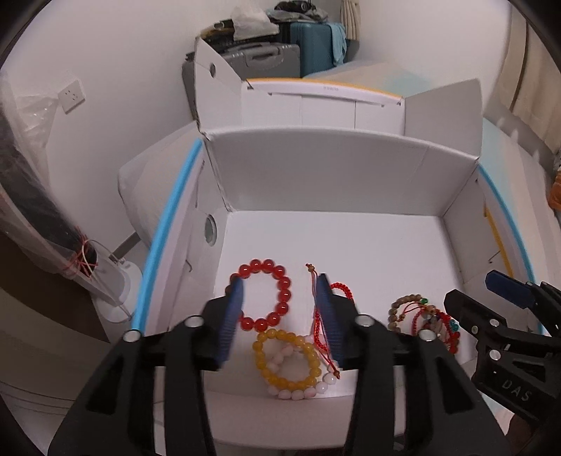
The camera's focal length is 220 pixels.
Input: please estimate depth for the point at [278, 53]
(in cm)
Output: 64.2 centimeters
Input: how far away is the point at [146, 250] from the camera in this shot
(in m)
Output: 0.905 meters
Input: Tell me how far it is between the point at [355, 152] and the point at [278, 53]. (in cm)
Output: 76.5 centimeters
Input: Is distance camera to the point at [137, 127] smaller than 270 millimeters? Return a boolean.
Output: False
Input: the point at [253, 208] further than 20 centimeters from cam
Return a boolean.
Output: True
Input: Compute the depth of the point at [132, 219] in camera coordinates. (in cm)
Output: 37.1 centimeters
